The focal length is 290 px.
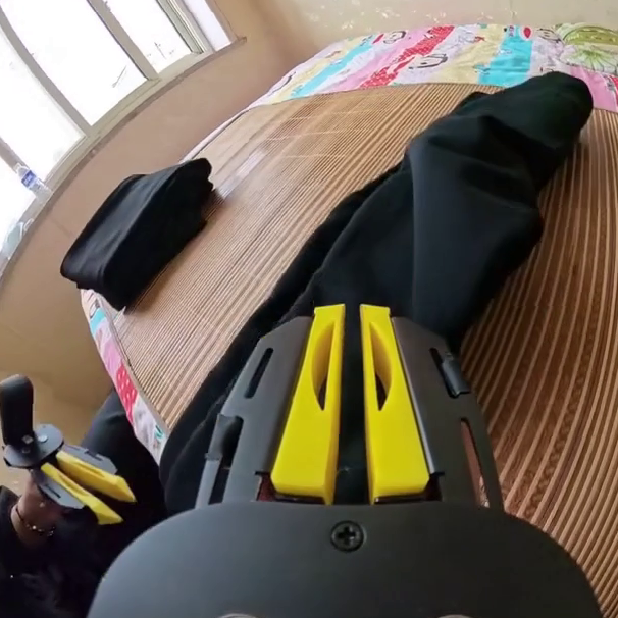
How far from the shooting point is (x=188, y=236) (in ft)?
1.731

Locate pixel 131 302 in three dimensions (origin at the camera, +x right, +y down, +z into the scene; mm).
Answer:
(-353, -15, 515)

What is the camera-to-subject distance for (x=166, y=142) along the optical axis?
1203 millimetres

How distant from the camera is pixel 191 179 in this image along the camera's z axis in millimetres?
515

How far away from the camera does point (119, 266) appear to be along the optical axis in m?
0.454

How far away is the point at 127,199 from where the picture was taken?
1.812 feet

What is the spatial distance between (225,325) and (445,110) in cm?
52.3

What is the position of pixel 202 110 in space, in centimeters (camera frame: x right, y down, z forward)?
(-58.4, -101.9, 125.3)

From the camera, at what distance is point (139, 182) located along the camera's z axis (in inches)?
23.02

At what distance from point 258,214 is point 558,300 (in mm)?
434

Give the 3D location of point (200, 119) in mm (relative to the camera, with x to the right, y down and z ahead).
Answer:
(-589, -967, 1265)

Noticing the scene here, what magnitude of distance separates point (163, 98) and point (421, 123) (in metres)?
1.355

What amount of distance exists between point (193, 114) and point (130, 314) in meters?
1.264

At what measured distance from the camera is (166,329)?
41.4 cm

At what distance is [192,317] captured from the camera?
0.399m

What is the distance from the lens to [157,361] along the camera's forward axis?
386 mm

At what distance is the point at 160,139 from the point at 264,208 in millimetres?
1177

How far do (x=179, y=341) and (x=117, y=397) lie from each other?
22.2 cm
